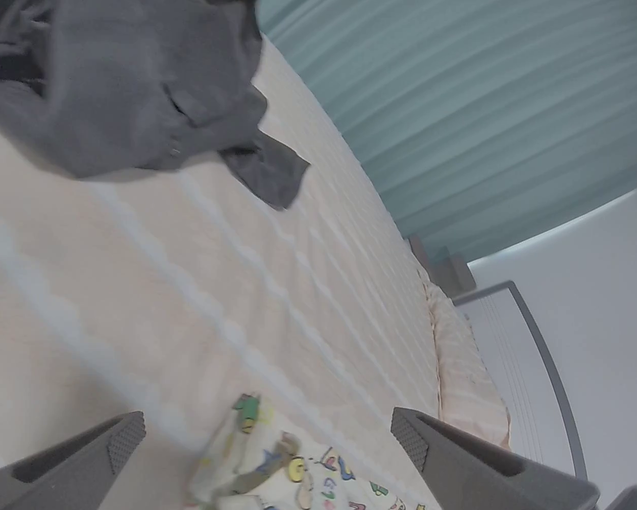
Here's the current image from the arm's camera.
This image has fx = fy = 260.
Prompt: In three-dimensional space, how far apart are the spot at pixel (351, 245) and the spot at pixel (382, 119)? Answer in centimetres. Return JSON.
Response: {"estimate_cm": 108.5}

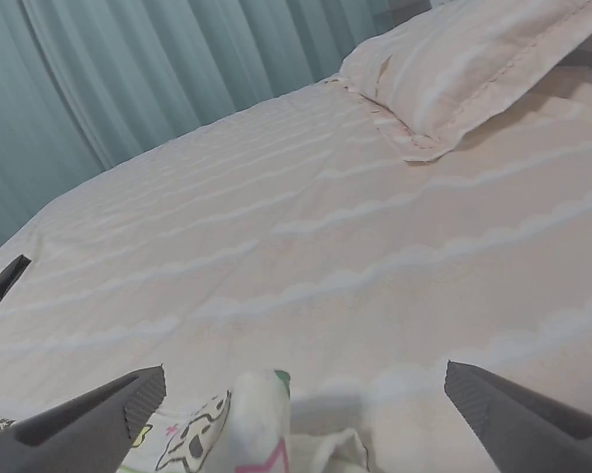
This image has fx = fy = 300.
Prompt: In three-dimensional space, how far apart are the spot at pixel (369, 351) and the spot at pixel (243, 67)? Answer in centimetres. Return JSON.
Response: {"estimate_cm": 143.6}

